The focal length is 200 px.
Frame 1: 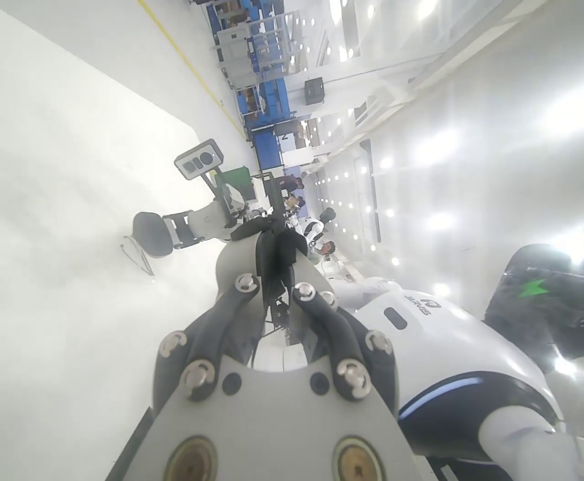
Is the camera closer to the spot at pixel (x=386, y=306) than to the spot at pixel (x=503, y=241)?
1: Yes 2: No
1

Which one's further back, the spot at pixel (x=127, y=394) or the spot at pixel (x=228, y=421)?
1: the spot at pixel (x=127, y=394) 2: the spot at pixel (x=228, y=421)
1

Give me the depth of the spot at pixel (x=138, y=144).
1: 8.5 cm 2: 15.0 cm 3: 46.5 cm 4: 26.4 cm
3

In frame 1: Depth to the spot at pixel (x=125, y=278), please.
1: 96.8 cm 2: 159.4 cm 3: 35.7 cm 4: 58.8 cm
3

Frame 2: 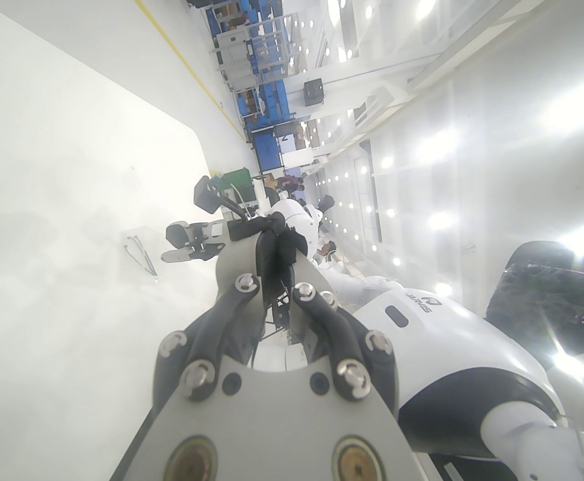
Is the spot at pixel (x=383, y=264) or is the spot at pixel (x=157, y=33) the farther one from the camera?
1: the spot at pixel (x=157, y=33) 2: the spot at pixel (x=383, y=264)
2

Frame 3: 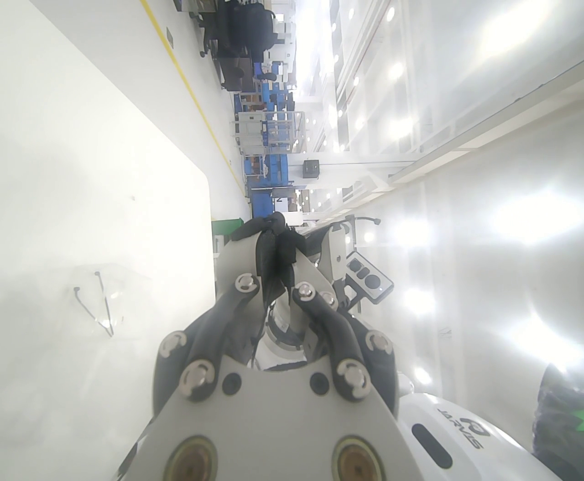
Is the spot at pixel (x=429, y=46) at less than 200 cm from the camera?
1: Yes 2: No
2

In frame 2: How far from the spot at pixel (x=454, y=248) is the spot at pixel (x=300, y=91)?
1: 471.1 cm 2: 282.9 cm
1

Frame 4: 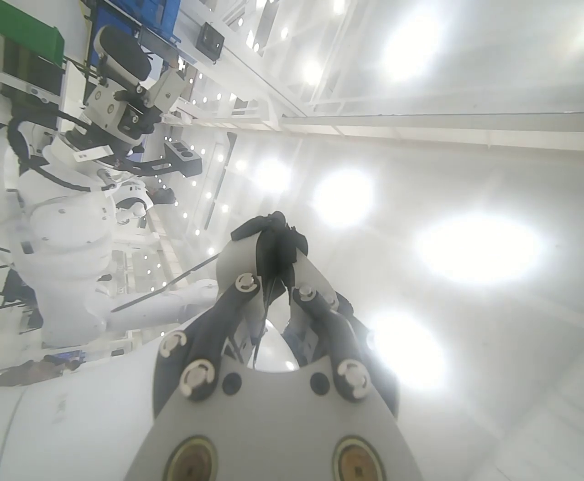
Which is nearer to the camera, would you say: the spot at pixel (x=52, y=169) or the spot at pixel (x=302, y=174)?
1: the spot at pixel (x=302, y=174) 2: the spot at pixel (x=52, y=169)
2

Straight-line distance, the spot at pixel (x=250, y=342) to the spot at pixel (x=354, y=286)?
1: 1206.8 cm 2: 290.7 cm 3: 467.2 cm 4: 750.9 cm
2

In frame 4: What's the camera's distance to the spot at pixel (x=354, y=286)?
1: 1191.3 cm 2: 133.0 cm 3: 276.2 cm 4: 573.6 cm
3

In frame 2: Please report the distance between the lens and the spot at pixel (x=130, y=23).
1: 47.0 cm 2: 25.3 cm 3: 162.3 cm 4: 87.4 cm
3

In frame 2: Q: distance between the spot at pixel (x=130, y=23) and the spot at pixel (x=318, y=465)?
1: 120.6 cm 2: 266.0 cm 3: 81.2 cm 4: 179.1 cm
2

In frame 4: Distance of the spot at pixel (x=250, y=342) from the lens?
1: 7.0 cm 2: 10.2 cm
2

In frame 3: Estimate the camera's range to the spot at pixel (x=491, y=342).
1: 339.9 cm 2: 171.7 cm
1

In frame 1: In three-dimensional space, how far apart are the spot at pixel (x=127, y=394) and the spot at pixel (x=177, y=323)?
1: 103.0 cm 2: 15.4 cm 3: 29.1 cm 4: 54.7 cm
2

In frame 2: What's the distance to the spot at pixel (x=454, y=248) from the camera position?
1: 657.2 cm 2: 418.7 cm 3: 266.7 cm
2

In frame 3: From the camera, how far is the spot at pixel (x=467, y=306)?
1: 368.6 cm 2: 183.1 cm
1

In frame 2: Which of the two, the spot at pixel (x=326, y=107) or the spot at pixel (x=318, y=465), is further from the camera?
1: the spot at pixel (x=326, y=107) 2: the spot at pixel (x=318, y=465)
1

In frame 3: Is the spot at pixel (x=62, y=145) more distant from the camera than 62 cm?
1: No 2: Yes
1

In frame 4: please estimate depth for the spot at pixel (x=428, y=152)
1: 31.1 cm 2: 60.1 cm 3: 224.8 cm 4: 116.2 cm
3

